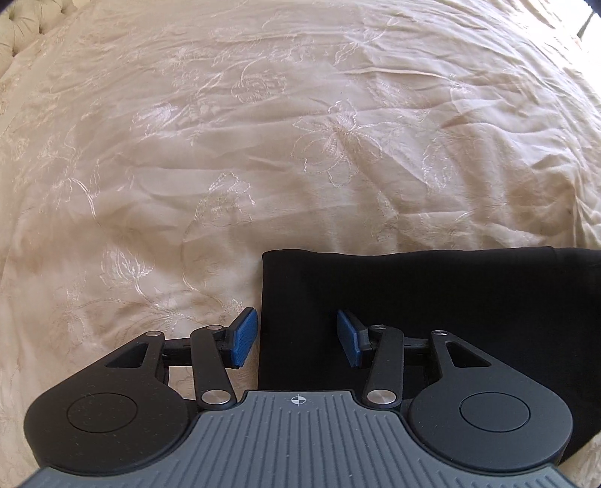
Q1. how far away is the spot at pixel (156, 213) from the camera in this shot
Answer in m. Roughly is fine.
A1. 0.18 m

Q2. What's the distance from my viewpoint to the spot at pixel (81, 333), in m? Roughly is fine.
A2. 0.15 m

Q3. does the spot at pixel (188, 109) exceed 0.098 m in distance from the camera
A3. yes

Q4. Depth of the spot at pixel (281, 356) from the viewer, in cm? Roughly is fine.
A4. 14 cm

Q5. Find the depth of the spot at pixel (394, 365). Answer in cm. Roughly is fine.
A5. 7 cm

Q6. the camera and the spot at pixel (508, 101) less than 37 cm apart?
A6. yes

